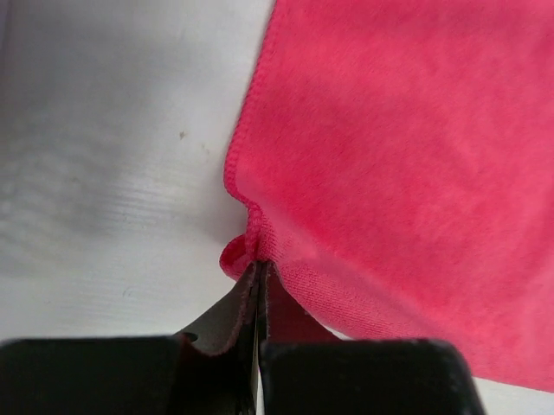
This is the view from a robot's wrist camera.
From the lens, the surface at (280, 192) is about 17.0cm away.
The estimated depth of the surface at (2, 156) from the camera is 15.2cm.
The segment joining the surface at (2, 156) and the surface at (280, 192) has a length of 12.9cm.
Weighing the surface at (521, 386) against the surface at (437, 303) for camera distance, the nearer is the surface at (437, 303).
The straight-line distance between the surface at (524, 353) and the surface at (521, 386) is 3.5cm.
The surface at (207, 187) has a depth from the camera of 17.2cm.
